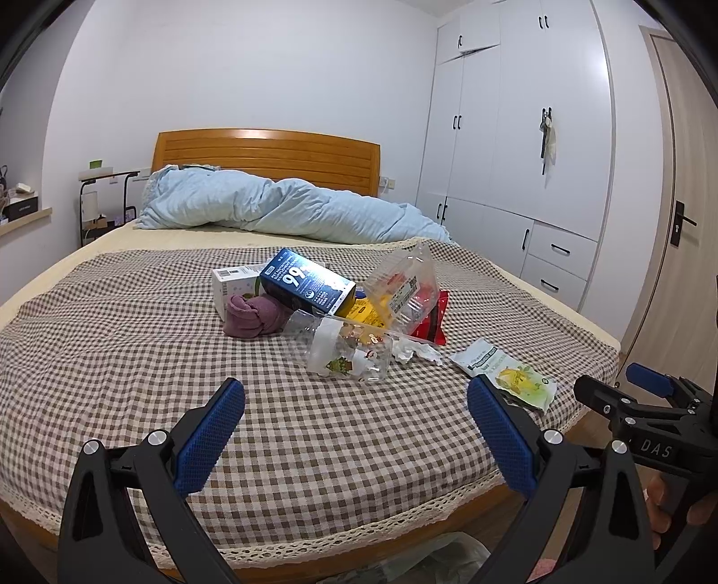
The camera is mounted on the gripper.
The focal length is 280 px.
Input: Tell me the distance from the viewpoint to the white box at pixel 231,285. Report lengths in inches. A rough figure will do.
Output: around 15 inches
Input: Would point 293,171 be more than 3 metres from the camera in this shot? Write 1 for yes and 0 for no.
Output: 0
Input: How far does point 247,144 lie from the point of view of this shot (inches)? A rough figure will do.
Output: around 63 inches
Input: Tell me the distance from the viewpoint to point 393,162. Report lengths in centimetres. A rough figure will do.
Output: around 208 centimetres
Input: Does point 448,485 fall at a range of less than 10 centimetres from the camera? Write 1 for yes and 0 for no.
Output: 0
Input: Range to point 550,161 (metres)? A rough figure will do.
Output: around 1.18 metres
